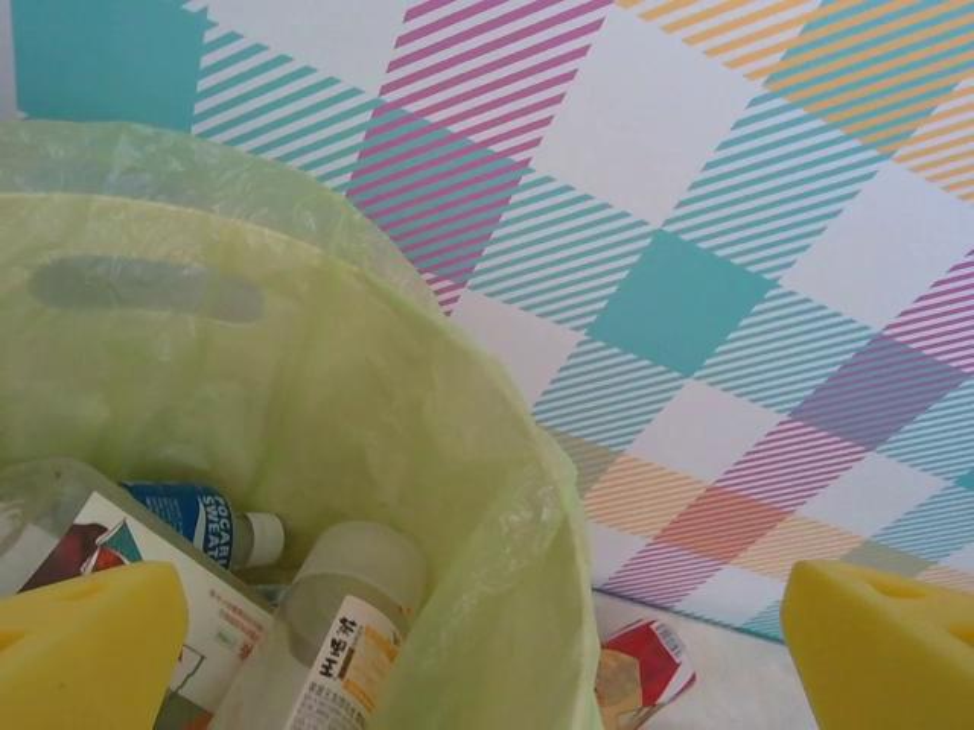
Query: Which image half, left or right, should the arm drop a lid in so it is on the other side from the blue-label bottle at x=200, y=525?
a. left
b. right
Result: b
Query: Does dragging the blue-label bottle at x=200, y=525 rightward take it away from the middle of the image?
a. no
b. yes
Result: a
